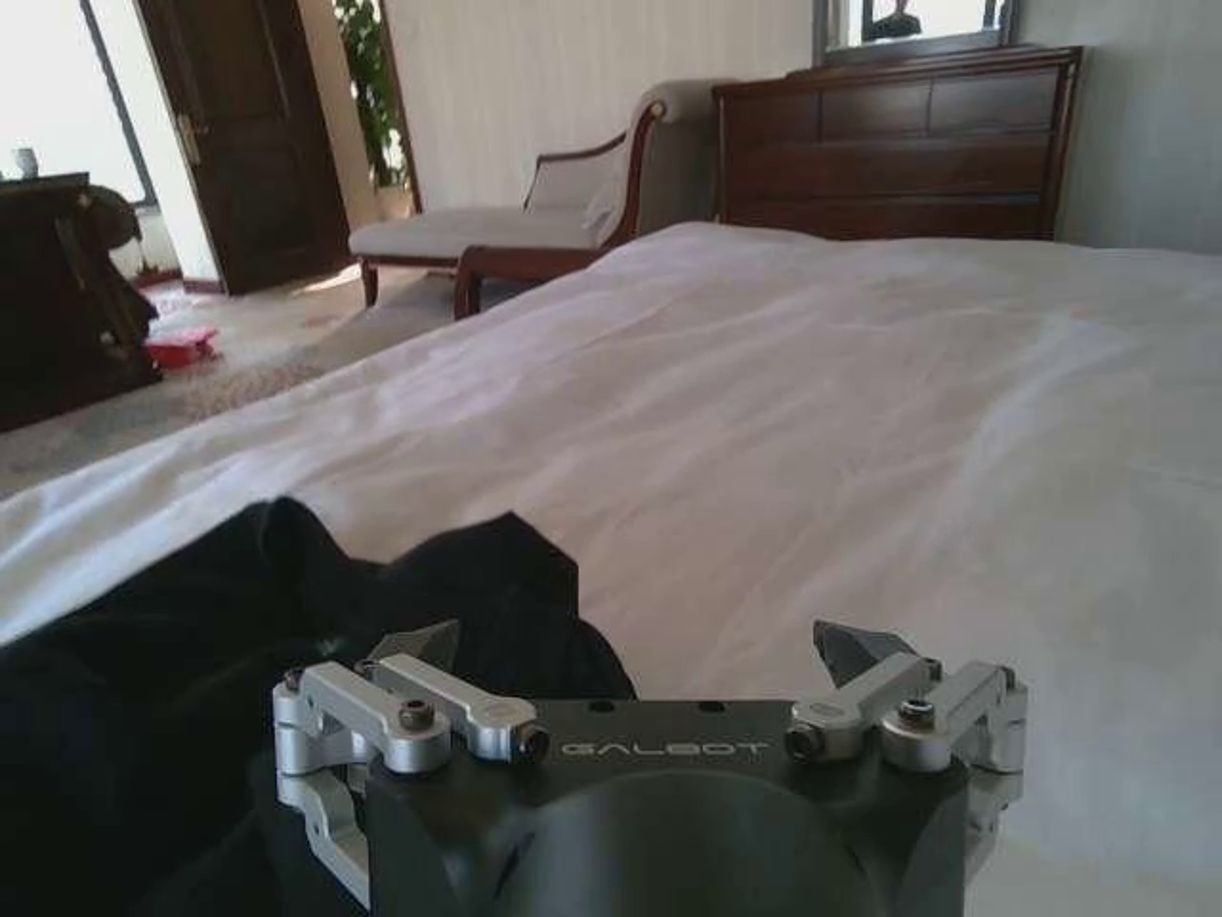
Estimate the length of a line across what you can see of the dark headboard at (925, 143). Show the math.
Real size ≈ 108.8 cm
Edges: (720, 143), (1066, 143)
Size in pixels = 1066 − 720 = 346 px
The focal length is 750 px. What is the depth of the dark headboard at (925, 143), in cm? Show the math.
Distance = focal length × real size ÷ size in pixels = 750 × 108.8 ÷ 346 = 235.8 cm
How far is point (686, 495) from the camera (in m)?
0.49
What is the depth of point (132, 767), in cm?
26.8
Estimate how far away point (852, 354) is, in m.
0.69
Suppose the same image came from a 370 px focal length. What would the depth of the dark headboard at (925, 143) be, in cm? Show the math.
Distance = focal length × real size ÷ size in pixels = 370 × 108.8 ÷ 346 = 116.3 cm
